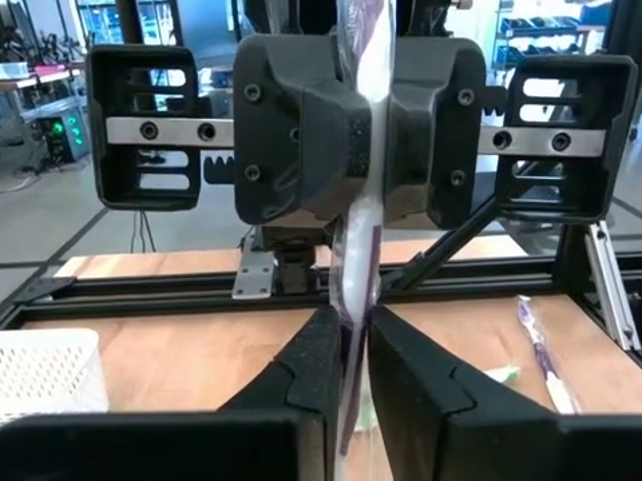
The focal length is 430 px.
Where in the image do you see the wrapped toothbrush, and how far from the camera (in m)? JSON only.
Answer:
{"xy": [353, 314], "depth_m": 0.099}

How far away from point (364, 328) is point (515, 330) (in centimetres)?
47.5

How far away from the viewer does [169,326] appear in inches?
21.27

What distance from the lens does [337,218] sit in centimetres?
10.5

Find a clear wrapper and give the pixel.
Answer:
[357, 265]

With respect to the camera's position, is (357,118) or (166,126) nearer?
(357,118)

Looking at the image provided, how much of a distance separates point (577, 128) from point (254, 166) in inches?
4.46

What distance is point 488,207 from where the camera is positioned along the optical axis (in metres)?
0.520

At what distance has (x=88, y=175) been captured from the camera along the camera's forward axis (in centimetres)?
397.7

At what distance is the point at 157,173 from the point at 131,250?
2.660 metres

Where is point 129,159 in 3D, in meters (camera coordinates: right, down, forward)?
(-0.072, -0.030, 0.160)

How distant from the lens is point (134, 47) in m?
0.147

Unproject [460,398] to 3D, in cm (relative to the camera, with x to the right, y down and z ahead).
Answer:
(2.0, 2.3, 6.2)

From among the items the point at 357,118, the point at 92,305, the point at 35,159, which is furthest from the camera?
the point at 35,159

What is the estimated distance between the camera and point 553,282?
22.72 inches

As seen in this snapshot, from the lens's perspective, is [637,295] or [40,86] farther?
[40,86]

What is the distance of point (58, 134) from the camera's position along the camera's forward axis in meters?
4.127

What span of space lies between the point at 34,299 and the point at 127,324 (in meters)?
0.142

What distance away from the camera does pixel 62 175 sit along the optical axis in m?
4.039
